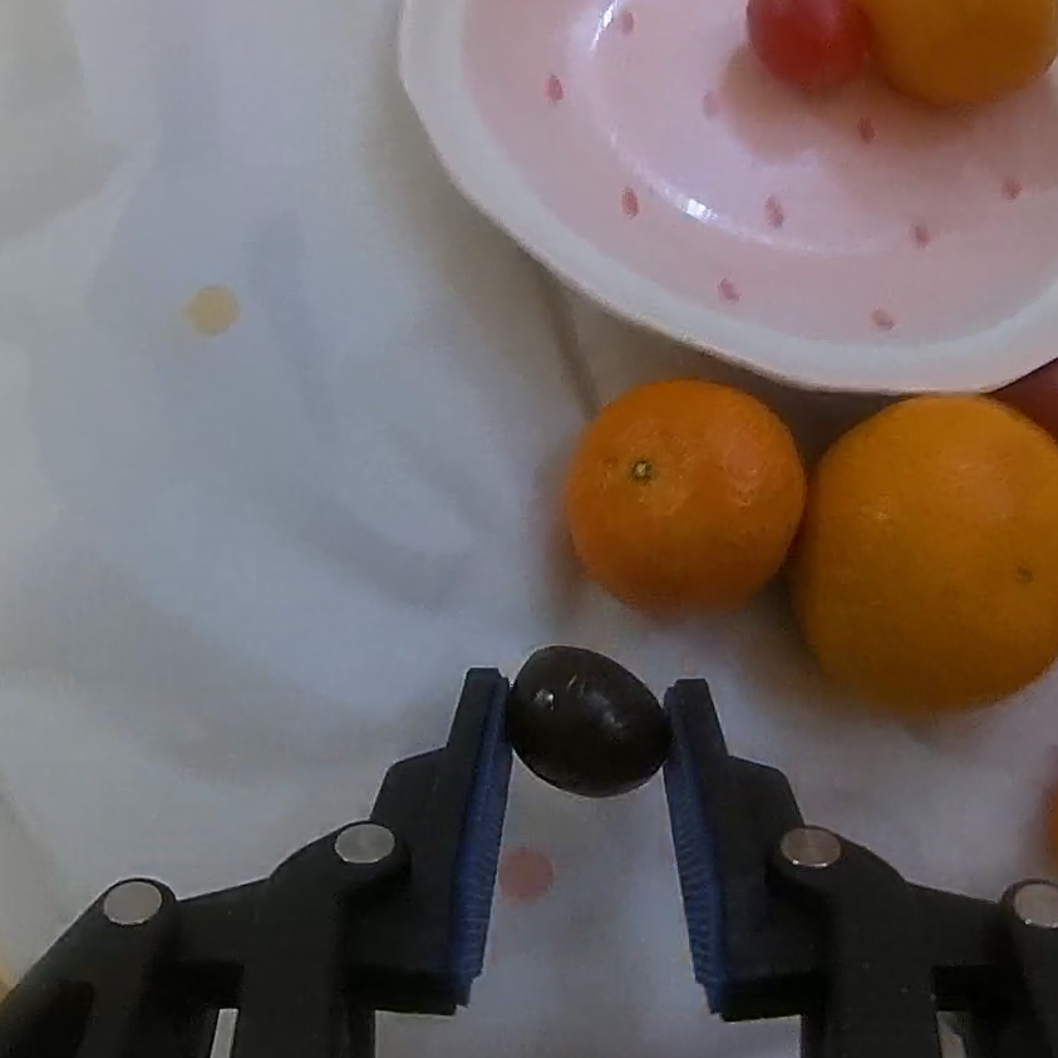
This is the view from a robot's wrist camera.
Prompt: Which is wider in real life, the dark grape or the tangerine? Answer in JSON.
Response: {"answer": "tangerine"}

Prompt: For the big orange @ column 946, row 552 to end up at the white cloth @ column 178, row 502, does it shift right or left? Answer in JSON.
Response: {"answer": "left"}

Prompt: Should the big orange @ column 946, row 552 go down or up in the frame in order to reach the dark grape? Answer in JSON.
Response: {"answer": "down"}

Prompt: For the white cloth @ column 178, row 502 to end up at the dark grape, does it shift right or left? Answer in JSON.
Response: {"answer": "right"}

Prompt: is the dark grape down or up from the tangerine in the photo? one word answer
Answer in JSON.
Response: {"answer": "down"}

